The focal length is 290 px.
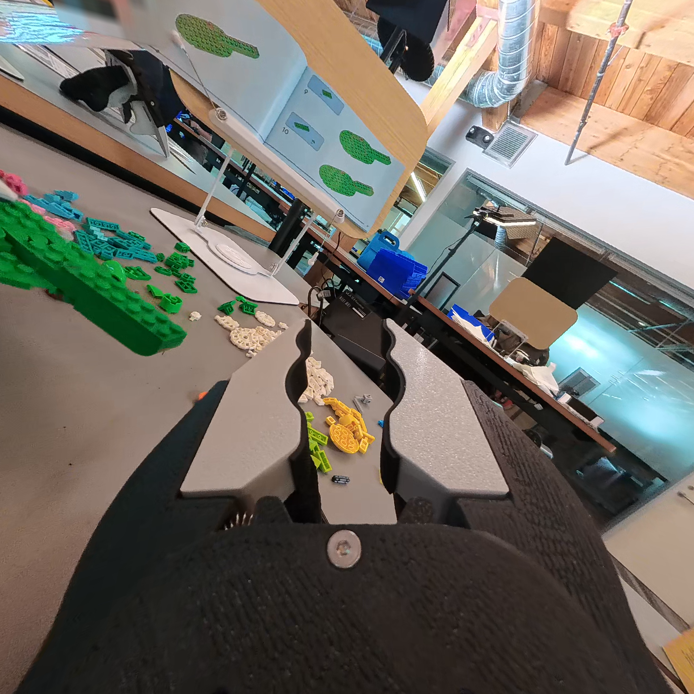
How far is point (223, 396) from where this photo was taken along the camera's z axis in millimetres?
88

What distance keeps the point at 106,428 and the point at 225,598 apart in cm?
14.4

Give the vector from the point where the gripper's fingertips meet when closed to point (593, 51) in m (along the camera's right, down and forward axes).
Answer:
(2.204, -2.633, 2.451)

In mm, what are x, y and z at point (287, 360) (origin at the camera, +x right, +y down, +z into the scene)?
(-21, 5, 104)

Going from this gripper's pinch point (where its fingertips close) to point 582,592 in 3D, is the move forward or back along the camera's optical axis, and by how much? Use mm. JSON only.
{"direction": "back", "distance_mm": 105}

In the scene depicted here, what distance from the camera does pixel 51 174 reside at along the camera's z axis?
32.4cm

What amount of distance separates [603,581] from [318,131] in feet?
1.694

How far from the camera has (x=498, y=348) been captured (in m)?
1.645

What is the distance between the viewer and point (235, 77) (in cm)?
36.5

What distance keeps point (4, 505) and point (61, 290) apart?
0.271 ft

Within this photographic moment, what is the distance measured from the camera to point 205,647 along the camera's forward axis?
0.131ft

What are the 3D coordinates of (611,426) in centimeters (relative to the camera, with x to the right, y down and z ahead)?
(280.8, 84.3, 309.3)

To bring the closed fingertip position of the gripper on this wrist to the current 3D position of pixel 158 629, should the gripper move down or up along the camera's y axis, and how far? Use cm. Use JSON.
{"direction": "down", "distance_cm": 5.4}

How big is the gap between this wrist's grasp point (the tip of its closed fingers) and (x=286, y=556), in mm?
115

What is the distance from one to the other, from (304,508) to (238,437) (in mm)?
129

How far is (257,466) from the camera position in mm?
68

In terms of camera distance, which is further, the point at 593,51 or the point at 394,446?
the point at 593,51

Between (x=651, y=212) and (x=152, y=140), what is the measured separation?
4.197 metres

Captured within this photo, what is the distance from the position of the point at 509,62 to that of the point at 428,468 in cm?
340.4

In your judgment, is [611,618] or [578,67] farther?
[578,67]

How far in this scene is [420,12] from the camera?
59.1cm

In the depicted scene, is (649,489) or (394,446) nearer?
(394,446)

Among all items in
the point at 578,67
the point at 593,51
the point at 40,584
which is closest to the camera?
the point at 40,584

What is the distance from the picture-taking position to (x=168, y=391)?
7.46 inches

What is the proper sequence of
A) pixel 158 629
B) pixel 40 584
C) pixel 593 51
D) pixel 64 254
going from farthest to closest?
pixel 593 51, pixel 64 254, pixel 40 584, pixel 158 629

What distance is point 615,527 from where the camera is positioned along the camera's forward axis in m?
2.965

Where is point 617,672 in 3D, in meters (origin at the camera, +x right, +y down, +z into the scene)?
(0.036, 0.043, 0.038)
